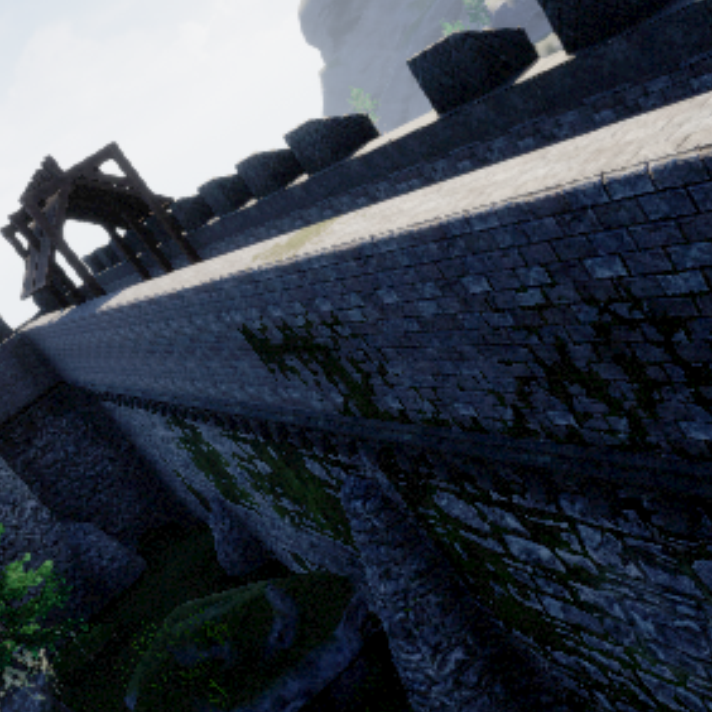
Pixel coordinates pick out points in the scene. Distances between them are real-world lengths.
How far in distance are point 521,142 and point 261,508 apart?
15.5m

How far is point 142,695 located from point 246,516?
24.2 ft

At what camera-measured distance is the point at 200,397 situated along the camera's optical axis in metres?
17.4

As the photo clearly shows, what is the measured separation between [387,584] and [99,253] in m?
25.1

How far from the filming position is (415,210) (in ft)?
24.3

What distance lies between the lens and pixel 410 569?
1441 centimetres

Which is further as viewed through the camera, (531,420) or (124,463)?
(124,463)

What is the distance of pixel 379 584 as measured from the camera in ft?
48.6

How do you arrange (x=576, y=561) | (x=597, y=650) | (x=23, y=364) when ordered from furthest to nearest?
(x=23, y=364) → (x=597, y=650) → (x=576, y=561)

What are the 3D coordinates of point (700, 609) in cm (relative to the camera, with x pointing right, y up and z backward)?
(376, -273, -873)

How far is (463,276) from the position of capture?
683 cm

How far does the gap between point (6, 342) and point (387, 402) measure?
28.2 metres

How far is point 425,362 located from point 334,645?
35.1ft

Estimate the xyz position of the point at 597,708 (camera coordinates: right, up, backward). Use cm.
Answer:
(402, -577, -1352)

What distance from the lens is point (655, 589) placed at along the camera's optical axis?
9.20m

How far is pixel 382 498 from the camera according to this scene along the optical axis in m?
14.3

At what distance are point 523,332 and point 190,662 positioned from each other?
49.8ft

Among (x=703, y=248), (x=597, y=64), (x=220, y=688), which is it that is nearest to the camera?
(x=703, y=248)

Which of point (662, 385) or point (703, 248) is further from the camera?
point (662, 385)

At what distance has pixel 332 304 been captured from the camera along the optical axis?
30.4 feet

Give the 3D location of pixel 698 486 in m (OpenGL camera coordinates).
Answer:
(2.81, -1.05, -6.50)

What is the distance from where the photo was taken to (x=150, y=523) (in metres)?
37.4

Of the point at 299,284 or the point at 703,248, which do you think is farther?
the point at 299,284
